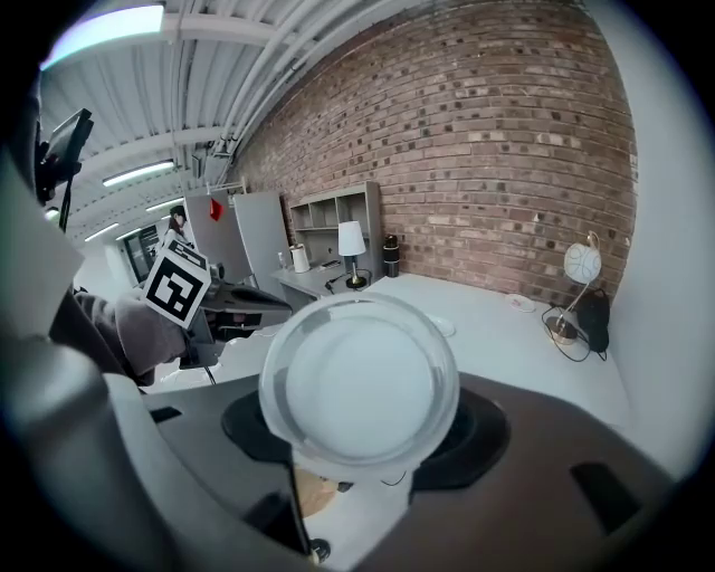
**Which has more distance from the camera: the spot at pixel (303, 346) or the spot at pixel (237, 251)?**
The spot at pixel (237, 251).

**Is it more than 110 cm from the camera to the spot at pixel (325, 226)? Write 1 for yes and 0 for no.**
1

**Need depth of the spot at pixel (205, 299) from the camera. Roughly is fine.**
16 cm.

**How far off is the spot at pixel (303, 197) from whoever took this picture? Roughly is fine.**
147 cm.

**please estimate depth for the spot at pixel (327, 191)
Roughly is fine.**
125 cm.

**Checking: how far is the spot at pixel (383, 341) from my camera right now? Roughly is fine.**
7 cm.

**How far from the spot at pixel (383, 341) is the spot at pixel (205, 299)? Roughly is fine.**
21 cm.

